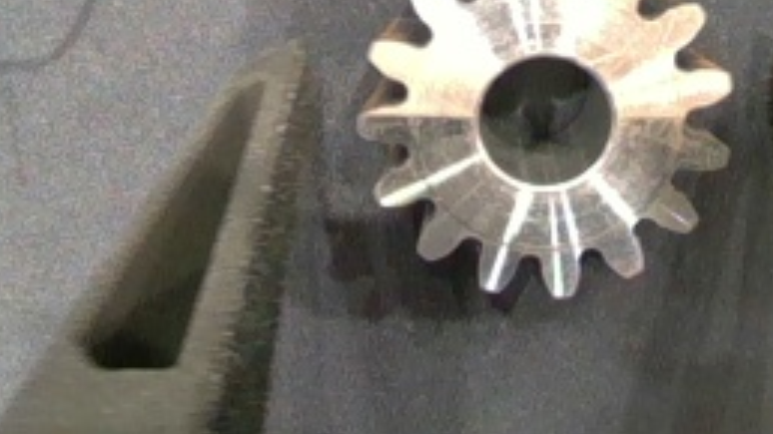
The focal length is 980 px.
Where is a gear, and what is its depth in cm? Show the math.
Location: (537, 127)
Edges: (378, 97), (694, 127)
Apparent span = sqrt((694 - 378)^2 + (127 - 97)^2) = 317 px
True span ≈ 3.7 cm
Distance = focal length * true span / apparent span = 980 * 3.7 / 317 = 11.4 cm
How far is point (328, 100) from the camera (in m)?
0.135
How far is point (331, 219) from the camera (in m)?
0.138
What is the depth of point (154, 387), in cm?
7.3
